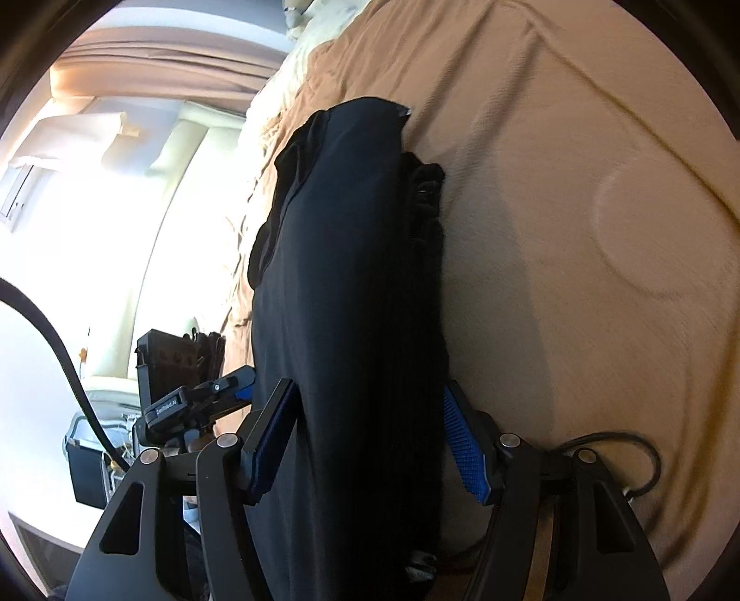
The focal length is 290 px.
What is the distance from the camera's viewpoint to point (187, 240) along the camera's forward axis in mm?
1142

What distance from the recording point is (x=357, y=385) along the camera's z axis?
9.5cm

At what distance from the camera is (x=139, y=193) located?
1.028 m

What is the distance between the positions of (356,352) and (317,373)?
0.015m

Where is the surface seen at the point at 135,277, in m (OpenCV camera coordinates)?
(-1.074, -0.181, 1.031)

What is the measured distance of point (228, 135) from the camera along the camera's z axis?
1183 millimetres

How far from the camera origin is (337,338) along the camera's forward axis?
0.098 metres

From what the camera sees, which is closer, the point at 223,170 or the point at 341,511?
the point at 341,511

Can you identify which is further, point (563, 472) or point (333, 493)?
point (333, 493)

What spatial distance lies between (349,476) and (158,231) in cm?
147.9

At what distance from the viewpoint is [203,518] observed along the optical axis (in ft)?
0.146

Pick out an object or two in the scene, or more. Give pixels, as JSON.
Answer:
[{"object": "tan blanket", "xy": [578, 194]}]

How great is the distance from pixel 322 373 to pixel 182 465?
2.22 inches

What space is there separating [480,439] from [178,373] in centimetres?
25.7

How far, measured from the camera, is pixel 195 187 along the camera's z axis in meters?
1.133

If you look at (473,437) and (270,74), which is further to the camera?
(270,74)

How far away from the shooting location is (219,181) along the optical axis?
3.813ft

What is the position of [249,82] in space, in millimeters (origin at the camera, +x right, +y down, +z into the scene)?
(-599, -1203, 1044)
